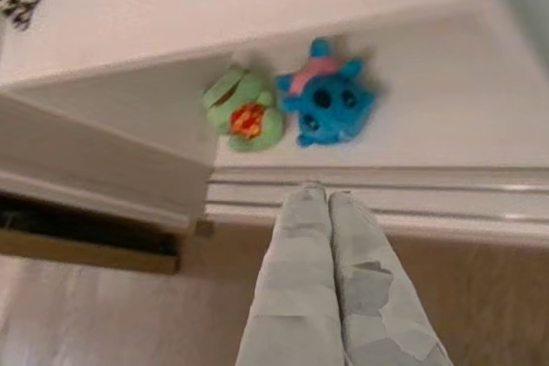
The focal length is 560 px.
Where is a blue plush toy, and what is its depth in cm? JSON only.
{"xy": [329, 99], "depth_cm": 88.7}
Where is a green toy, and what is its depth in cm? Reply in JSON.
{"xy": [237, 99], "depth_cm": 101.9}
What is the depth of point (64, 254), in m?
1.02
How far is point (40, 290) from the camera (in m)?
1.61
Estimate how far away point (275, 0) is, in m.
0.48
